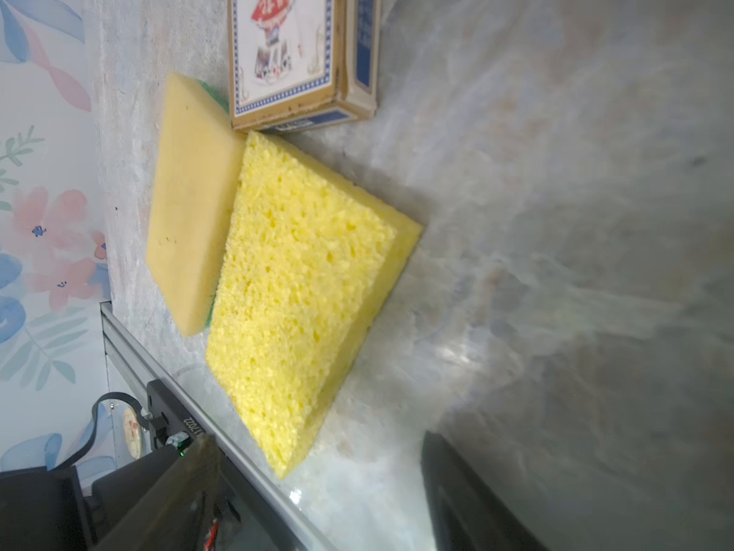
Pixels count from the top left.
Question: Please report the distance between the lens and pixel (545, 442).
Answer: approximately 9 centimetres

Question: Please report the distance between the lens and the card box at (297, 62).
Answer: approximately 9 centimetres

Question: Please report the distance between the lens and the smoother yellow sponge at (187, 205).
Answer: approximately 14 centimetres

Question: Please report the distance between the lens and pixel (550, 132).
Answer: approximately 8 centimetres

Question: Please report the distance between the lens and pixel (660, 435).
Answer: approximately 7 centimetres

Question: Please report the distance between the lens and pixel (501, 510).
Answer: approximately 7 centimetres

